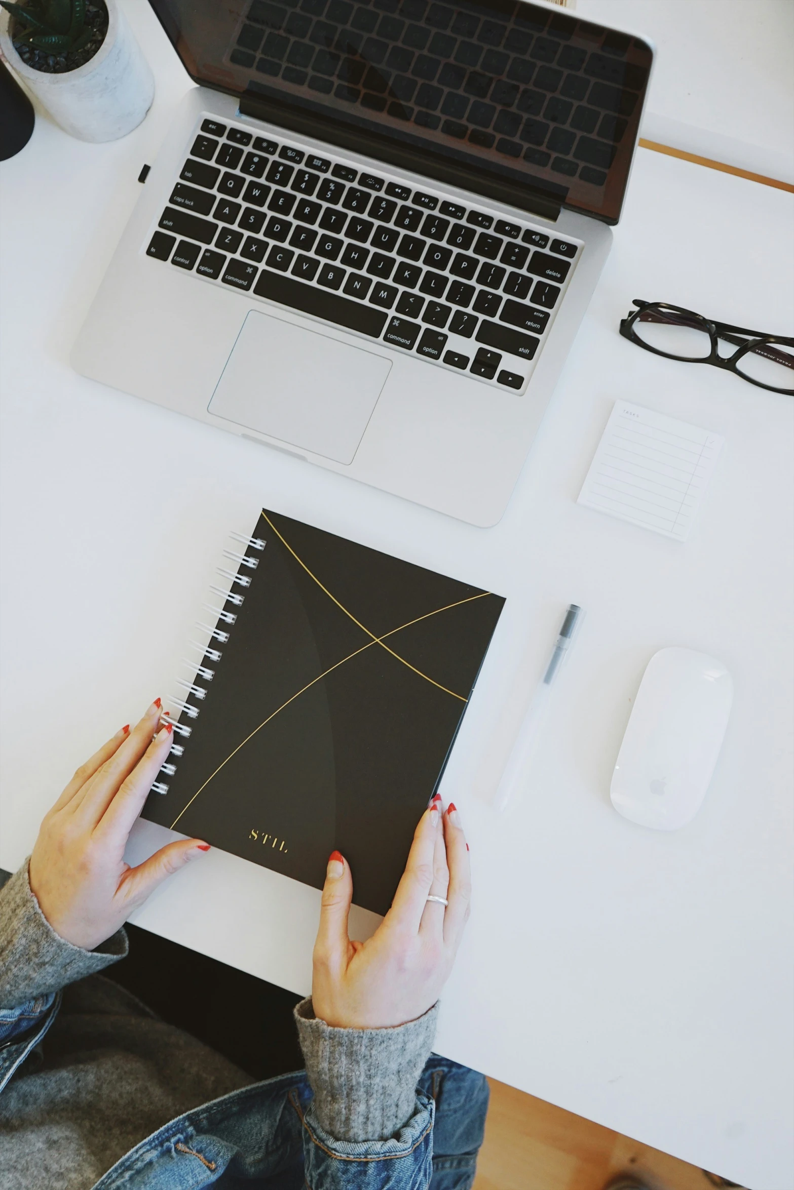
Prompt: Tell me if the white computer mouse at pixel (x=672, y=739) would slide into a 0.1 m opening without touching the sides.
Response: Yep

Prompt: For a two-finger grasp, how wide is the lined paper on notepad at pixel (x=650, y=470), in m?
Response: 0.077 m

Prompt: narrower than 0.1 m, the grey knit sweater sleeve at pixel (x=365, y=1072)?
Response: Yep

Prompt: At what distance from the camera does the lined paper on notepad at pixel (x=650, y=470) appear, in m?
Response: 0.676 m

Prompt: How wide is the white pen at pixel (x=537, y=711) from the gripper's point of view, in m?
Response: 0.010 m

